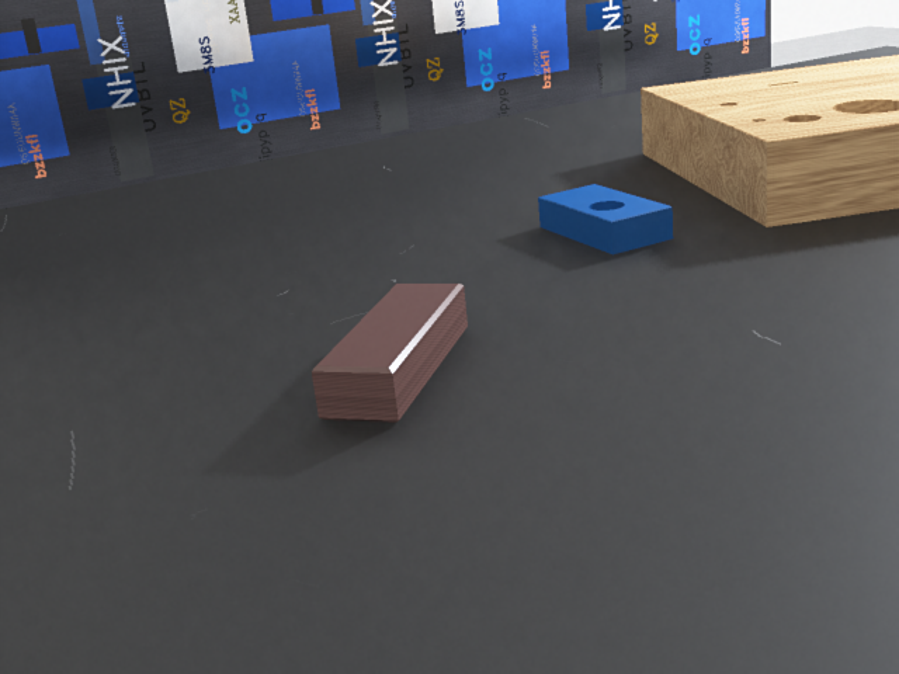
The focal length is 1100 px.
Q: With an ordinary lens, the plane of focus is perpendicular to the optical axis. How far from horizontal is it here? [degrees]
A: 69 degrees.
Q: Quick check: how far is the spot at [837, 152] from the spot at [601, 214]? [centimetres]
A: 11.6 cm.
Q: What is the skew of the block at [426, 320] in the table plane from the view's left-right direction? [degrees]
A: 74 degrees.
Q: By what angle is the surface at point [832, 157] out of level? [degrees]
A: 90 degrees.
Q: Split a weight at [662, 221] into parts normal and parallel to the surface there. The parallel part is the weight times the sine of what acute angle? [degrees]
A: 90 degrees.
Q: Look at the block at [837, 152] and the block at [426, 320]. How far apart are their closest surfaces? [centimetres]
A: 17.8 cm.
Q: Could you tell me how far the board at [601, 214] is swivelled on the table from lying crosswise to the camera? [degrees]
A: 63 degrees.
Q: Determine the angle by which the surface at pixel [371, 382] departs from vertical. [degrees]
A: 0 degrees.
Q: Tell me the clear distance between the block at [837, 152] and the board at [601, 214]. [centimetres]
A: 4.6 cm.
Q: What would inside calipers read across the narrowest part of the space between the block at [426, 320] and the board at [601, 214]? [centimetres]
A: 10.6 cm.
